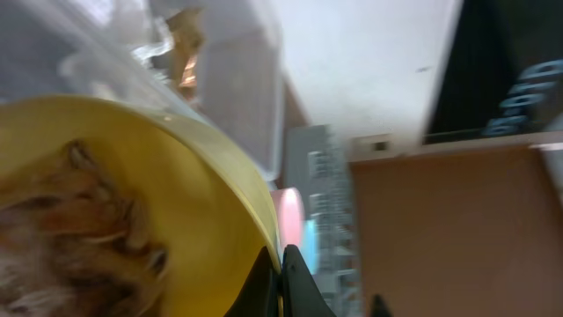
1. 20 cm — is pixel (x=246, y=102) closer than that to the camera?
No.
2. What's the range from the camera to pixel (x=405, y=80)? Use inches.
Depth: 29.7 in.
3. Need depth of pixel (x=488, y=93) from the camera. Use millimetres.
Close to 835 mm.
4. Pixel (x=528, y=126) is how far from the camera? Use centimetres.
The depth is 100.6 cm.
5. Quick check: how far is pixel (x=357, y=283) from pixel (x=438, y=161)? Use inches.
Roughly 23.0 in.
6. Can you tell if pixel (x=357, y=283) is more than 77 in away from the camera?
No.
